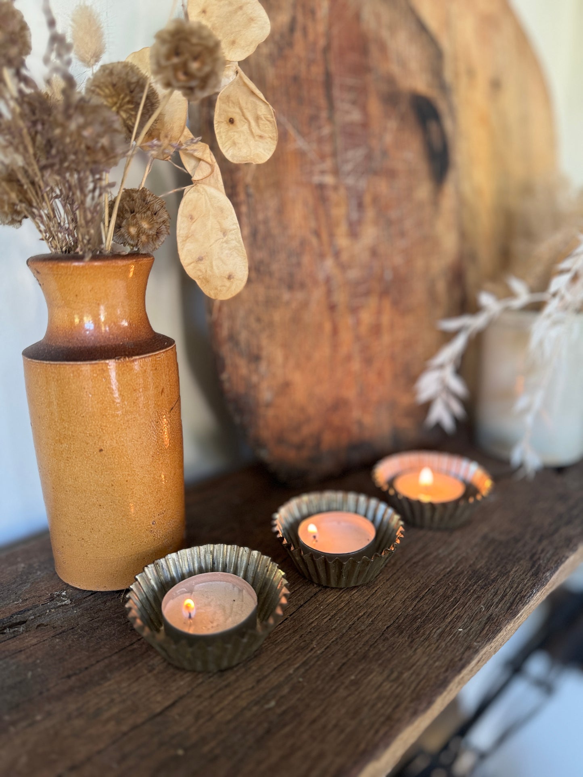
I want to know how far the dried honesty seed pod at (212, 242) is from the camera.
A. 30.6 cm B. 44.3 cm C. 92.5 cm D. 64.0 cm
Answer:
A.
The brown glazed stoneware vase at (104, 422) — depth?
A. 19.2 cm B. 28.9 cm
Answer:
B.
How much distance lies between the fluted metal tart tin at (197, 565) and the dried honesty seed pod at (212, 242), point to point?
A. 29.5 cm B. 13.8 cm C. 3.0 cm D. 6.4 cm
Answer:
B.
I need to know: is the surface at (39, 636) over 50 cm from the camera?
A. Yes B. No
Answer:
B.
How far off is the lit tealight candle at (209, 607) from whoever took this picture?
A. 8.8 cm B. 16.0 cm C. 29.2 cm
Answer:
C.
